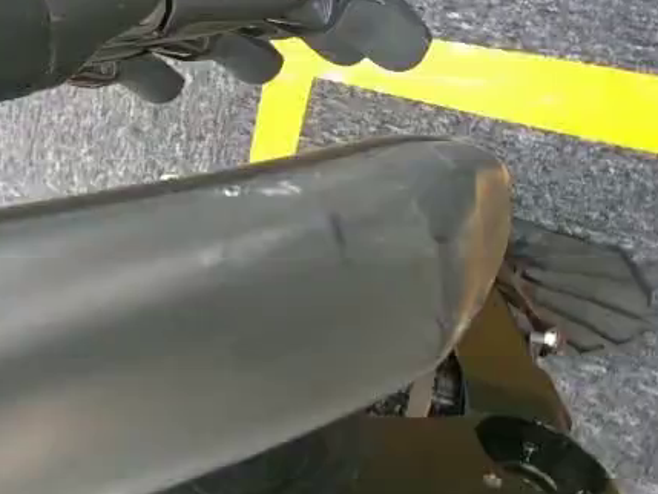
Prompt: Is the spot at pixel (198, 82) nearer the camera than the spot at pixel (605, 65), or is it the reverse?
Response: The spot at pixel (605, 65).

Prompt: Give me the direct distance from the spot at pixel (537, 8) to the spot at pixel (605, 65).
Response: 7.9 centimetres.

Prompt: Quick sanity check: the spot at pixel (536, 201) more than 100 centimetres out from the camera? Yes or no?
Response: No.

Prompt: What is the distance between the spot at pixel (536, 201) and the spot at pixel (611, 442), measured point to point?
Response: 22.0 centimetres.

